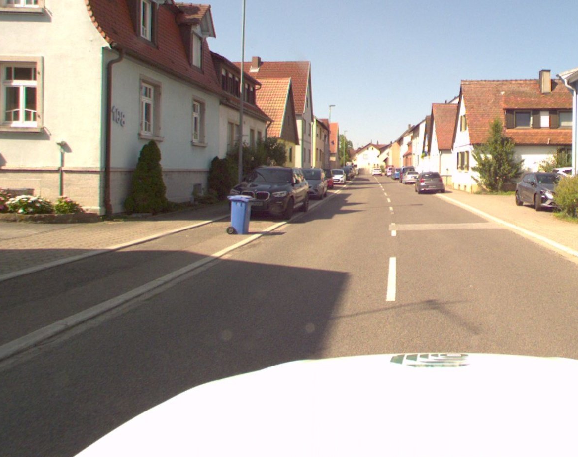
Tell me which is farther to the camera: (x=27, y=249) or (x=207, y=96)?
(x=207, y=96)

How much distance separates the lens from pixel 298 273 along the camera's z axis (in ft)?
25.8

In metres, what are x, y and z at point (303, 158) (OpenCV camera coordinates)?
(1.69, -6.42, 45.62)

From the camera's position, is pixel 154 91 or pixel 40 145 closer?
pixel 40 145

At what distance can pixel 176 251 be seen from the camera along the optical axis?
10084 millimetres

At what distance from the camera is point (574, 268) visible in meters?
6.72

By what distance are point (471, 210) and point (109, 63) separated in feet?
40.7

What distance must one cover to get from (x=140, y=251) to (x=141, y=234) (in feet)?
7.24

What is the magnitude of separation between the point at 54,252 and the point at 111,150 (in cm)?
542

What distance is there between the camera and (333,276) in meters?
7.52

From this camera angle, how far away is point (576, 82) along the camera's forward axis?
18.6 metres

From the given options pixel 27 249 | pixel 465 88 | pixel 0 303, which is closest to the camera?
pixel 0 303

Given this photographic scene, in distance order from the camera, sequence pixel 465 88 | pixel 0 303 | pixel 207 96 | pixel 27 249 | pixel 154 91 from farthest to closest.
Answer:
pixel 465 88 → pixel 207 96 → pixel 154 91 → pixel 27 249 → pixel 0 303

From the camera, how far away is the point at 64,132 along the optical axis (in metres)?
14.3

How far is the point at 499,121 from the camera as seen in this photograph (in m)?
27.0

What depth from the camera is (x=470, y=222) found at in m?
13.6

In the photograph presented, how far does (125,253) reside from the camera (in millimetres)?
9940

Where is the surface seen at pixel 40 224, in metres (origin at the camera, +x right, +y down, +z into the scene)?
(-5.55, -0.19, 13.54)

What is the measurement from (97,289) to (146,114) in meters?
10.9

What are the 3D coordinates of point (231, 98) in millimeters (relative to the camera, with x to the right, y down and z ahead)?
(-2540, -6321, 24643)

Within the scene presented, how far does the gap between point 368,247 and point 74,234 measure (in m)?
6.54

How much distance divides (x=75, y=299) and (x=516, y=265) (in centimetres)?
604

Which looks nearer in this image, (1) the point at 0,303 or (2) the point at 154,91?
(1) the point at 0,303
